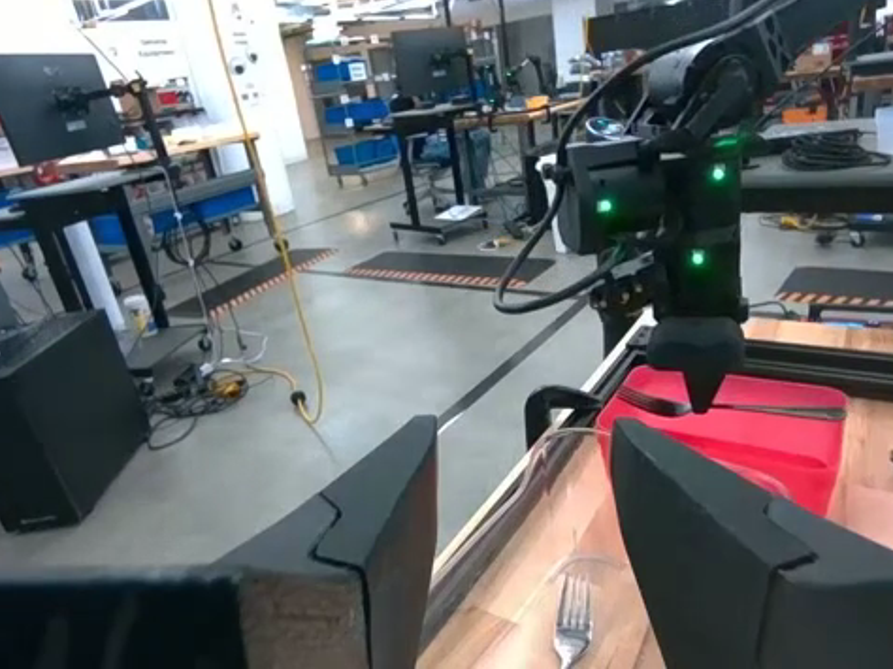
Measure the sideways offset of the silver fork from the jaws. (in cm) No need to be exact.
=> 6 right
